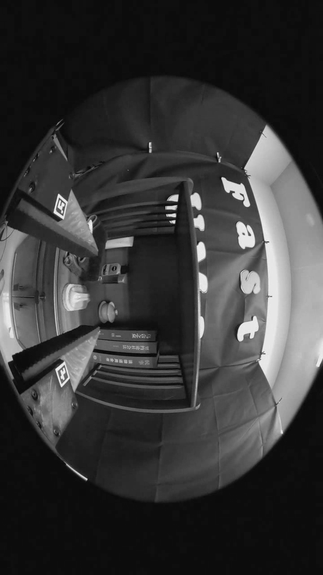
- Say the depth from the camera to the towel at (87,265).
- 381 millimetres.
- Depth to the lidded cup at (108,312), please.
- 531 millimetres.
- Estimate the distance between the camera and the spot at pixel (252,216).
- 912 millimetres.
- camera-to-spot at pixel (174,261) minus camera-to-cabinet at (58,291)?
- 330 millimetres.
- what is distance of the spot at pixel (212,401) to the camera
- 760 millimetres.
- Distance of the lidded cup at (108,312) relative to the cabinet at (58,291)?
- 256 millimetres.
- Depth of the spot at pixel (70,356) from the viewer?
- 78 millimetres.
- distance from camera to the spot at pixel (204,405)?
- 738 millimetres.
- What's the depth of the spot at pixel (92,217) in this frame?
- 371 millimetres.
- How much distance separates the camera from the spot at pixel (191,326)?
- 323 millimetres.
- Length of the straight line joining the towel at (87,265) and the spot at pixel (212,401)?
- 1186 millimetres.
